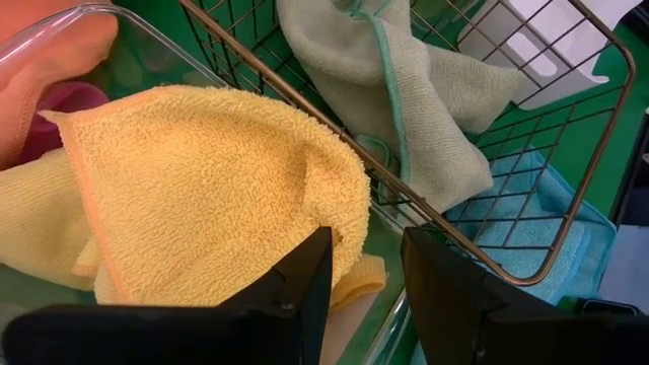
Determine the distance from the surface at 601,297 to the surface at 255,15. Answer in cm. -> around 45.3 centimetres
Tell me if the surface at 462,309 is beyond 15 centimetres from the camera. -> nope
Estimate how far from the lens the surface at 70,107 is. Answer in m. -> around 0.220 metres
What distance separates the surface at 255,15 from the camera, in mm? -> around 302 millimetres
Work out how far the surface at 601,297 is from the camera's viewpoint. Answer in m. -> around 0.343 metres
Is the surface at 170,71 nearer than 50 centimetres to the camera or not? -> yep
